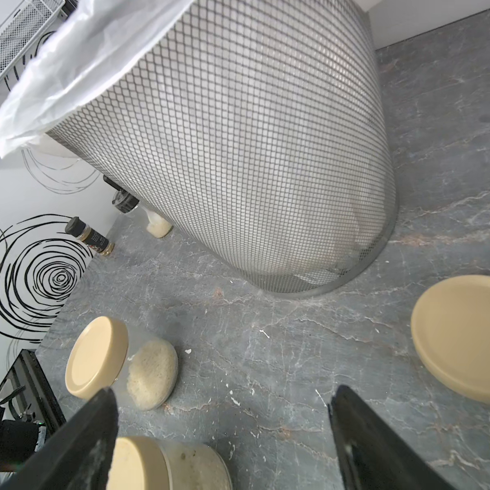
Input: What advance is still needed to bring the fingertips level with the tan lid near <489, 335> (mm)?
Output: 83mm.
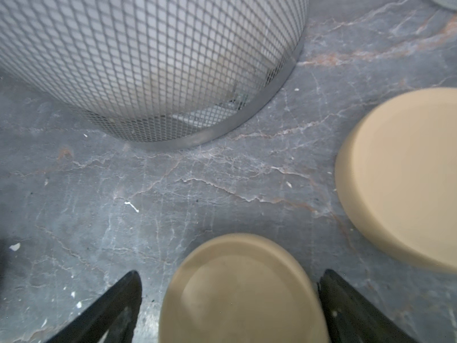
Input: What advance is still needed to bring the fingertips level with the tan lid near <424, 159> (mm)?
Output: 22mm.
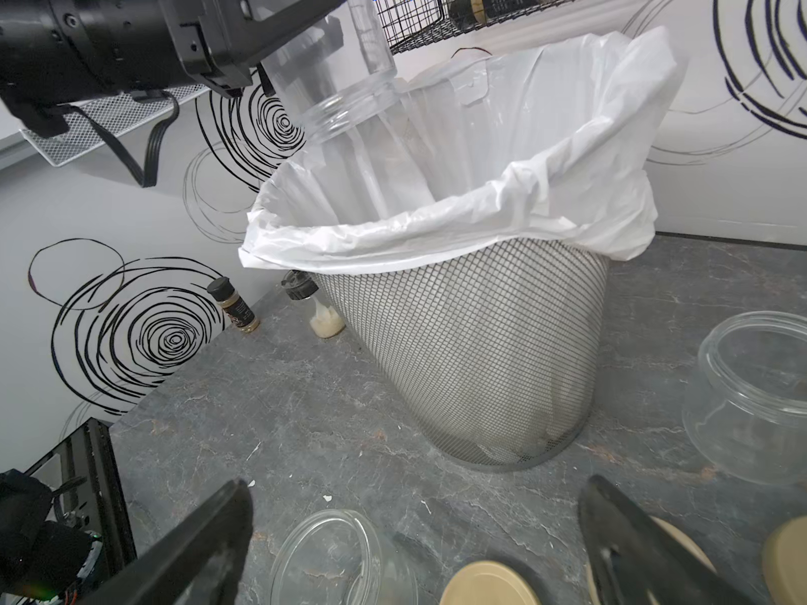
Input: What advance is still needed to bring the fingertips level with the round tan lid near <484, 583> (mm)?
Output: 84mm.
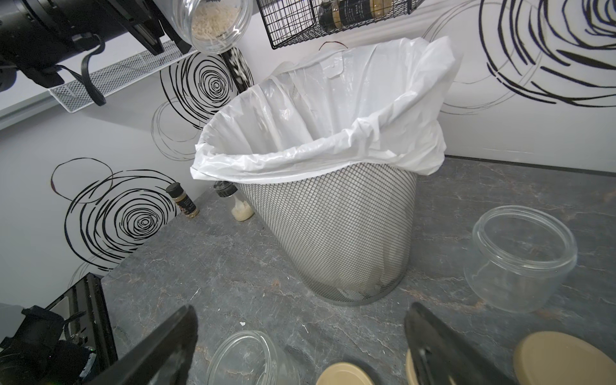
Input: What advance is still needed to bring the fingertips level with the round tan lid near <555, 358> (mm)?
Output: 69mm.
